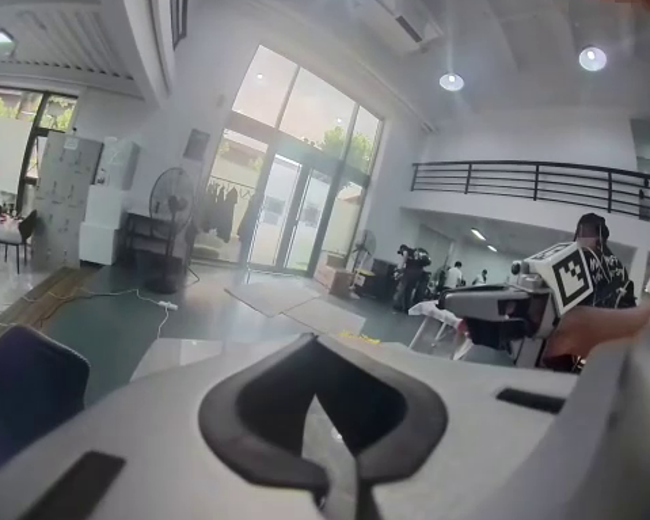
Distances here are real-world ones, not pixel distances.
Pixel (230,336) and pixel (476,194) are 5.25 meters apart.
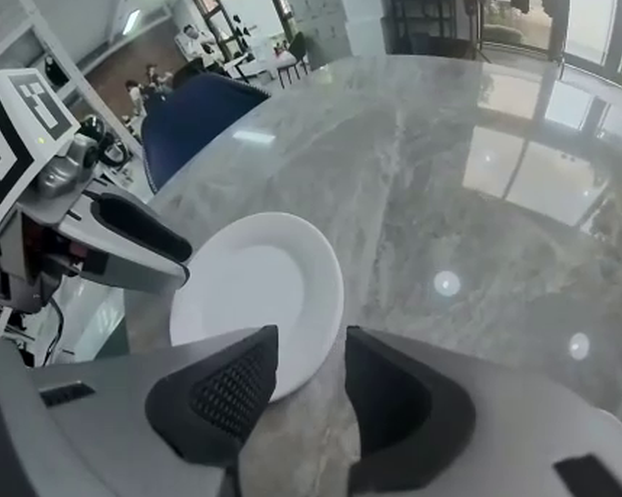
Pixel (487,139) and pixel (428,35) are 2.94 meters apart.
